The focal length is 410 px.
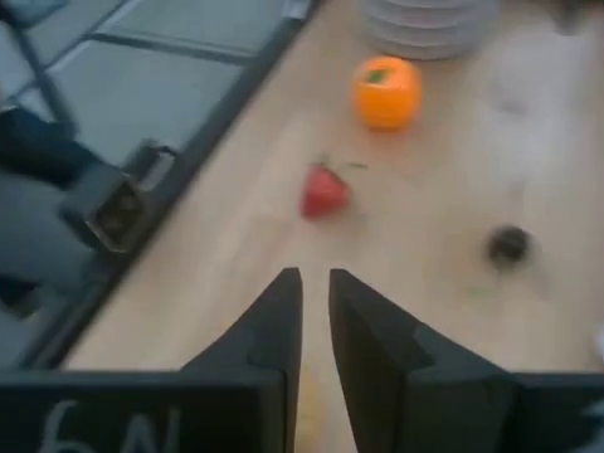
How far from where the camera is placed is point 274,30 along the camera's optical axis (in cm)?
45.1

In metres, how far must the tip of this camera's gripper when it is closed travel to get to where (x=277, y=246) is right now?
0.179

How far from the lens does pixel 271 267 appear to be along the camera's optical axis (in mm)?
277

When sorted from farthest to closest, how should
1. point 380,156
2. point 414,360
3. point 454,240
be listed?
1. point 380,156
2. point 454,240
3. point 414,360

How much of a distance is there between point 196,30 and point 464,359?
2460 millimetres

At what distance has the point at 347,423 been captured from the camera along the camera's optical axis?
21.9cm

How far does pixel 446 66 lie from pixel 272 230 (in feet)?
0.788

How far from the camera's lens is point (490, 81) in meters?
0.372

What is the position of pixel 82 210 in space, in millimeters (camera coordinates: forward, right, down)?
(244, -137, -10)

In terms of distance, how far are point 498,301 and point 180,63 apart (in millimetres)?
2064

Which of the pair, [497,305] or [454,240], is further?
[454,240]

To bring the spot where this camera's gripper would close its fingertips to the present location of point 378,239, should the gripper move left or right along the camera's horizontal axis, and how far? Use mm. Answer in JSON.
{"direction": "right", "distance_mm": 48}

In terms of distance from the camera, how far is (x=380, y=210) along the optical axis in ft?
0.976

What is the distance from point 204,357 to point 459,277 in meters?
0.233

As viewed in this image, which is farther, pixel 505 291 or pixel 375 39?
pixel 375 39

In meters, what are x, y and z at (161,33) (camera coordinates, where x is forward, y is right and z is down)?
(2.205, -0.782, -1.076)

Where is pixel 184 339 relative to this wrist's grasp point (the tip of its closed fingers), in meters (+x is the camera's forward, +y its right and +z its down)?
(0.142, -0.078, 0.053)

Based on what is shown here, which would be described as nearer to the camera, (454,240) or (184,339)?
(184,339)

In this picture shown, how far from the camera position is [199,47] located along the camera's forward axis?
2.073 m

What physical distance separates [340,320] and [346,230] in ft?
0.643

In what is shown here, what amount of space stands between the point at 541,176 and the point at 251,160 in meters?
0.221

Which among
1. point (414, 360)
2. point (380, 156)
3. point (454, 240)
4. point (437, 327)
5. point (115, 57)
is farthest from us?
point (115, 57)

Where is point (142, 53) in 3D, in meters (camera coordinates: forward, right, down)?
(2.086, -0.841, -0.914)

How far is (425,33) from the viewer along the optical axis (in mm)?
376

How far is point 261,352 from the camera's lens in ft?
0.202

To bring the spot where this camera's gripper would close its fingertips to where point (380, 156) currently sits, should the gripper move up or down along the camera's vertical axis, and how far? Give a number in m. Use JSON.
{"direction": "up", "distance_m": 0.074}

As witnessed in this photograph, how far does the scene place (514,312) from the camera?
0.811 ft
